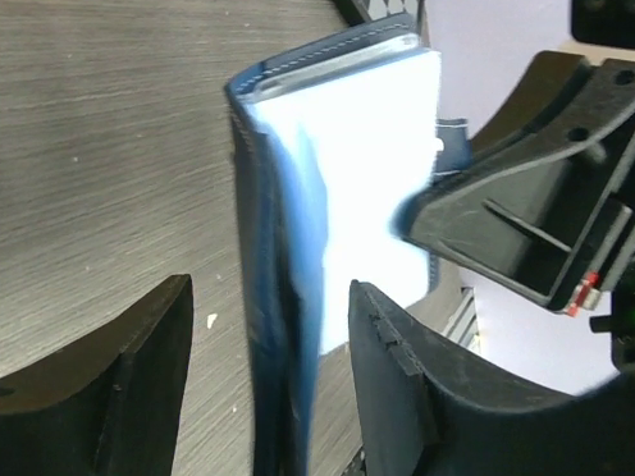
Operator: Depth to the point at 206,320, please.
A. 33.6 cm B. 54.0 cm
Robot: A.
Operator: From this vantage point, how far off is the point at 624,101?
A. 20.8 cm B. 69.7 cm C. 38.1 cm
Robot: A.
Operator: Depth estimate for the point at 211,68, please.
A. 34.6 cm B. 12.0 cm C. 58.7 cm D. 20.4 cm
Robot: A.
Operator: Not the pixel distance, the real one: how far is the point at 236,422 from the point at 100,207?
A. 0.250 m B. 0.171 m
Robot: B.
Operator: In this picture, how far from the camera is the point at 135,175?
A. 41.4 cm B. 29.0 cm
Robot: B.
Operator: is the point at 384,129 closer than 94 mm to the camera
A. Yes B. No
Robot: B.
